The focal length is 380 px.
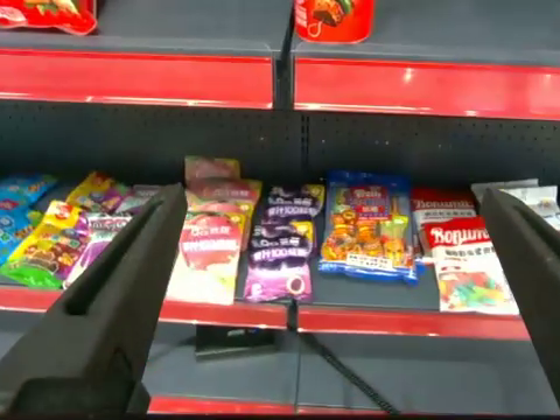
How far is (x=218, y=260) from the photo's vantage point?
64.0 centimetres

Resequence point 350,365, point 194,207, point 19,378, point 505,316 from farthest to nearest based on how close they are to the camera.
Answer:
point 350,365, point 194,207, point 505,316, point 19,378

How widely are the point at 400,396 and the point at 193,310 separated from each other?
1.791 feet

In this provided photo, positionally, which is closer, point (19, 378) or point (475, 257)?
point (19, 378)

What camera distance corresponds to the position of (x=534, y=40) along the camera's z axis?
301mm

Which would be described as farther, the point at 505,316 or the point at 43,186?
the point at 43,186

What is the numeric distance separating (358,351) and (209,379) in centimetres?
35.9

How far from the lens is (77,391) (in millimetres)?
65

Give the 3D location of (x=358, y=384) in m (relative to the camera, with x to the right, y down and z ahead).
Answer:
(0.184, 0.405, 0.865)

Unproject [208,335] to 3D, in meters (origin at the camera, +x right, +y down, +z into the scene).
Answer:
(-0.172, 0.307, 0.940)

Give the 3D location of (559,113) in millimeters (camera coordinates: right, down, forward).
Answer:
(224, -77, 289)

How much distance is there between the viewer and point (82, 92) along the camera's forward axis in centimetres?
34.1

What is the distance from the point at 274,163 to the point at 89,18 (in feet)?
1.47

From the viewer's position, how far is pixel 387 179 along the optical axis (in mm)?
722

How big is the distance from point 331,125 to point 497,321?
0.43 meters

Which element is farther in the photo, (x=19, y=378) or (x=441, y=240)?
(x=441, y=240)

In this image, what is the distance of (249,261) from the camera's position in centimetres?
64.7

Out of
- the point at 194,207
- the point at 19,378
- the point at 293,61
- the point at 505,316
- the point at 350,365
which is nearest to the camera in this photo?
the point at 19,378

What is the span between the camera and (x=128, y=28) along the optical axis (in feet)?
1.15

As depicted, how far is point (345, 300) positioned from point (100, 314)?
1.791 feet

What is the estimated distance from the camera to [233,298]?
0.61 m

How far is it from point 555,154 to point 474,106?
54.2 cm

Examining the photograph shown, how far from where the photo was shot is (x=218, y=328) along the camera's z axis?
0.95 meters
